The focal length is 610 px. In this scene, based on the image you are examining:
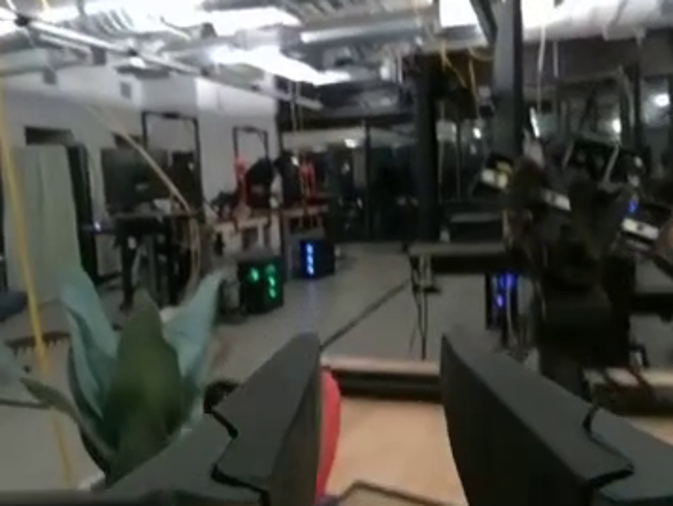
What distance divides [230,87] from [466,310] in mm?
2897

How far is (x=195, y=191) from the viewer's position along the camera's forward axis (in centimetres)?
527.0

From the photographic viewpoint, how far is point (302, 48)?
545.1 cm

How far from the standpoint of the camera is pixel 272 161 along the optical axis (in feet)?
17.999

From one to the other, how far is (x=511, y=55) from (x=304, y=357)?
1186 millimetres

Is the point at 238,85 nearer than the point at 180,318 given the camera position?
No

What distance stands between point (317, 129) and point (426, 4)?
1.400 meters

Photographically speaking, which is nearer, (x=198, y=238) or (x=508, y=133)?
(x=508, y=133)

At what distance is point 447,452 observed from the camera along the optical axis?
63.3cm

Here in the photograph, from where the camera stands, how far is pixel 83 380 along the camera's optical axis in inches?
16.95

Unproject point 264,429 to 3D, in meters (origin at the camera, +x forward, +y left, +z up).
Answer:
(0.070, 0.008, -0.020)

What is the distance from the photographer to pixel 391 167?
18.244 ft

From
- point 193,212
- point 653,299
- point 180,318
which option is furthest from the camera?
point 193,212

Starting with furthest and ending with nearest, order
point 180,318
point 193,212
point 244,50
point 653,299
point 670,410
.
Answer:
point 244,50, point 193,212, point 653,299, point 670,410, point 180,318

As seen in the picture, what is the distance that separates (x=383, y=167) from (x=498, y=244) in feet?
14.416

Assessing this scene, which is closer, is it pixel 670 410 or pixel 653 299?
pixel 670 410

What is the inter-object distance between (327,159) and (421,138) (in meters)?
4.281

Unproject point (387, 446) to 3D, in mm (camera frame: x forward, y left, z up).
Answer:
(656, -54, -206)

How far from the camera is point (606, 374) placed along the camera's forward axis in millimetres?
782

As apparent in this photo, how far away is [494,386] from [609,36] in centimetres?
583.4

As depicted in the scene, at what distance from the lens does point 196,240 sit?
4753mm

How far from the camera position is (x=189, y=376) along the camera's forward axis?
435mm

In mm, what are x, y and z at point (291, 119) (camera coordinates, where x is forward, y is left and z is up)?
(5521, 414, 1206)
